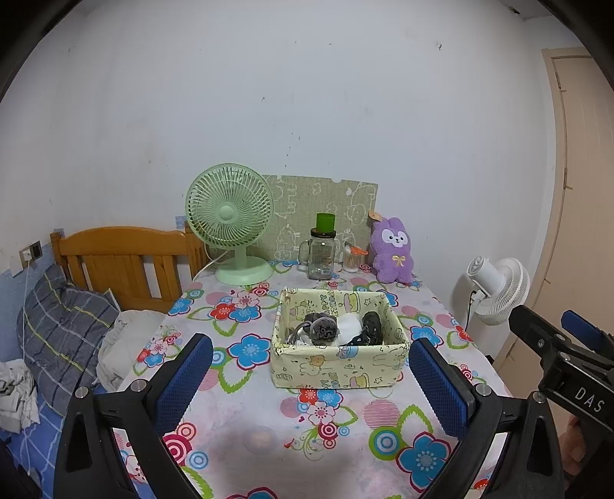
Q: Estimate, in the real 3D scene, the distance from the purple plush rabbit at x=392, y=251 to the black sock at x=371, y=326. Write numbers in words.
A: thirty-nine centimetres
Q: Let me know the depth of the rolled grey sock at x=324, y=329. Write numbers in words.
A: thirty-four centimetres
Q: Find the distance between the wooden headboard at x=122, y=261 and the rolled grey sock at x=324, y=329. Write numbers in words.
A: eighty-seven centimetres
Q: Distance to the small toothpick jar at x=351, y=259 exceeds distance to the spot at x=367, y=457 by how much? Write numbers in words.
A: fifty centimetres
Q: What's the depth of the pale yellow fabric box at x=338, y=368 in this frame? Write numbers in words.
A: thirty-one centimetres
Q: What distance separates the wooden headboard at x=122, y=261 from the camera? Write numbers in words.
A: seventy-three centimetres
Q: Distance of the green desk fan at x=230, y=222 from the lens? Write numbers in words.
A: fifty-one centimetres
